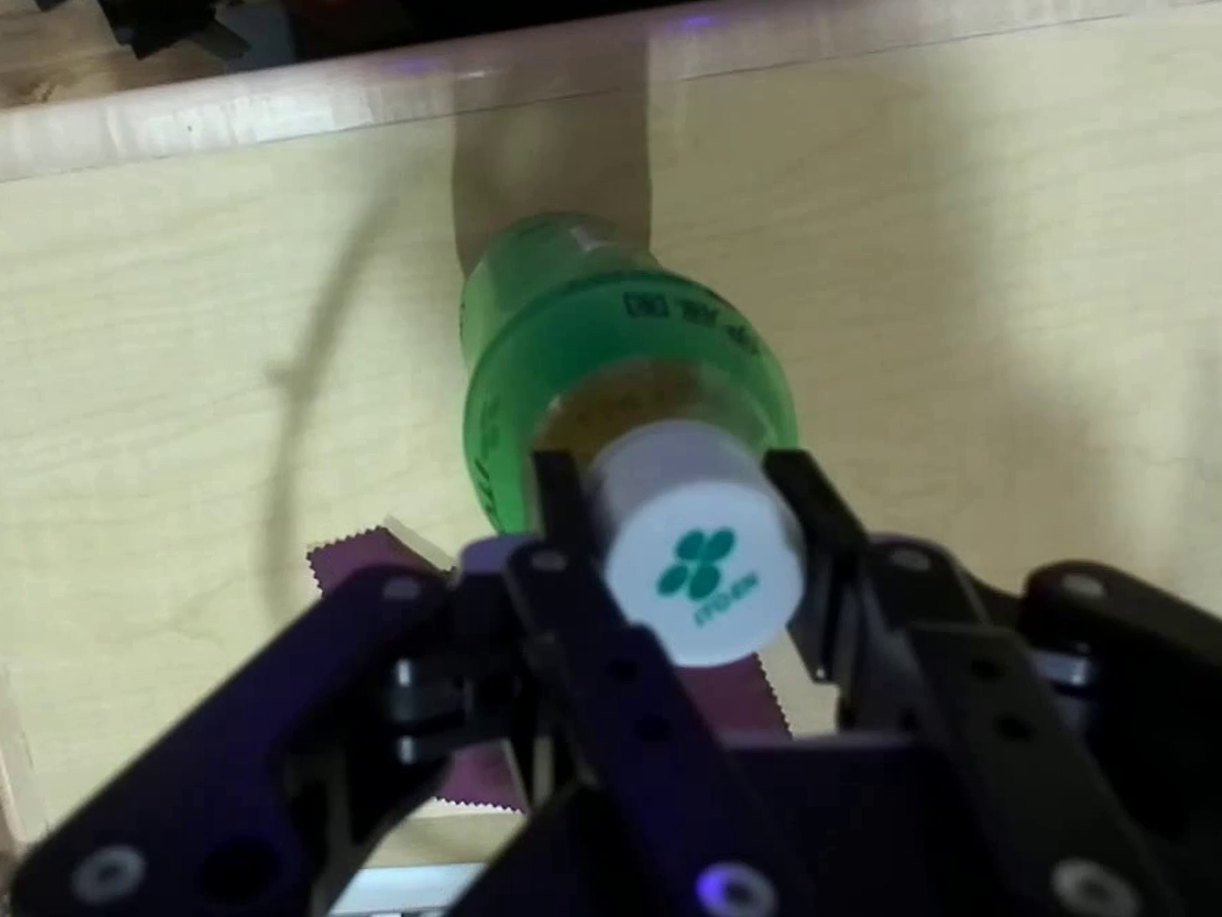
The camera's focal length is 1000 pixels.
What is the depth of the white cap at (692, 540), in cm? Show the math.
Physical span ≈ 3.7 cm
Edges: (623, 435), (762, 646)
Apparent span = sqrt((762 - 623)^2 + (646 - 435)^2) = 253 px
Distance from the camera = focal length * physical span / apparent span = 1000 * 3.7 / 253 = 14.6 cm
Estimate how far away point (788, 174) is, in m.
0.344
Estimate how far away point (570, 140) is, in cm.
34.5
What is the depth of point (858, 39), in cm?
33.3
